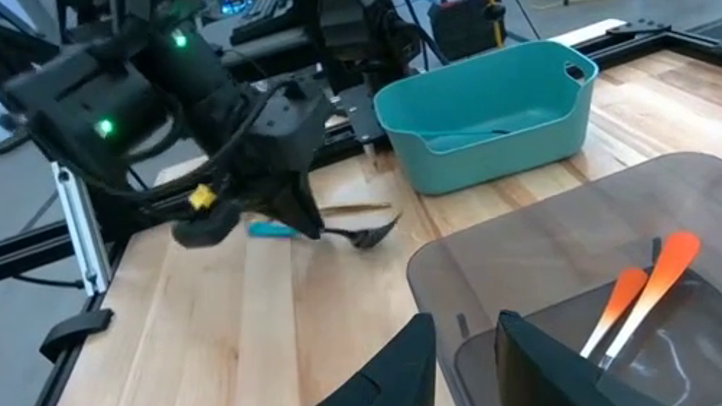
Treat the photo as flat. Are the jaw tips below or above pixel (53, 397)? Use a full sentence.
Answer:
The jaw tips appear above pixel (53, 397) in the photo.
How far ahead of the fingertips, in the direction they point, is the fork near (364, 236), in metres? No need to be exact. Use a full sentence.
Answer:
Along the tool axis, the fork near (364, 236) sits beyond the tool tip by 0.31 metres.
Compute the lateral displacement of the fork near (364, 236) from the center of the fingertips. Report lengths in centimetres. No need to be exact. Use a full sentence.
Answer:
Relative to the jaws, the side-to-side position of the fork near (364, 236) is 7 centimetres left.
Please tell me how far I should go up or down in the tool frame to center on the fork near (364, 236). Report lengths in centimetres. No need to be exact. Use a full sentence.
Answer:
The up/down move of the end effector in its own frame that lines it up with the fork near (364, 236) is 8 centimetres down.
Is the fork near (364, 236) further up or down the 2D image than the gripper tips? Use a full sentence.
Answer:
In the 2D image, the fork near (364, 236) appears further up.
